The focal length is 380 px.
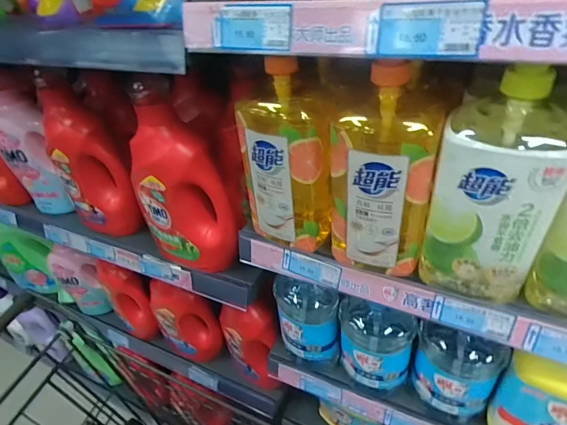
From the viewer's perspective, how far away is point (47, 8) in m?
0.453

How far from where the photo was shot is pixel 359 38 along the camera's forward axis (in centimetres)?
30.7

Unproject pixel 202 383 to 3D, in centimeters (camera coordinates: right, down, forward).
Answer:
(-20.8, 43.8, 96.8)

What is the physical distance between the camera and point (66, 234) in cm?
77.8

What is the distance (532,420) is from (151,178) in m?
0.631

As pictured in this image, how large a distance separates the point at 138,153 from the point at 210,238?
17.4cm

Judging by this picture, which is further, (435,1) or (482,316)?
(482,316)

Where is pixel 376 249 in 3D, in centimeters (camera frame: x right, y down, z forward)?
(10.7, 4.2, 43.4)

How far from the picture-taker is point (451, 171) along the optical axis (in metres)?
0.345

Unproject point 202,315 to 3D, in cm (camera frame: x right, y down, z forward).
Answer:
(-18.8, 23.7, 87.2)

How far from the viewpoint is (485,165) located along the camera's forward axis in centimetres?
32.3

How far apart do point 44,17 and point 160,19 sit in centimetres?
17.8

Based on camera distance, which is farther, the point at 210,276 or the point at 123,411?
the point at 123,411

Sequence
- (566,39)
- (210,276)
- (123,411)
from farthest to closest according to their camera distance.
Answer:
(123,411) → (210,276) → (566,39)

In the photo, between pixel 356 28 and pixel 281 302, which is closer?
pixel 356 28

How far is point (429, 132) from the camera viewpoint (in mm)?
349

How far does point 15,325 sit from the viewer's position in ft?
4.017

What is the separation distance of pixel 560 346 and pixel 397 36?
36.5 centimetres

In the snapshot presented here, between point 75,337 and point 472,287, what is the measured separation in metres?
0.762

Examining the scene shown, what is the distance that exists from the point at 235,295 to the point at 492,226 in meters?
0.425

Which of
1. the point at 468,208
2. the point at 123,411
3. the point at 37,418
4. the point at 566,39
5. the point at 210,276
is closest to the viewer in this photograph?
the point at 566,39

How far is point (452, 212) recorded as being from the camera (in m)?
0.367

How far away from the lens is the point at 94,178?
701mm
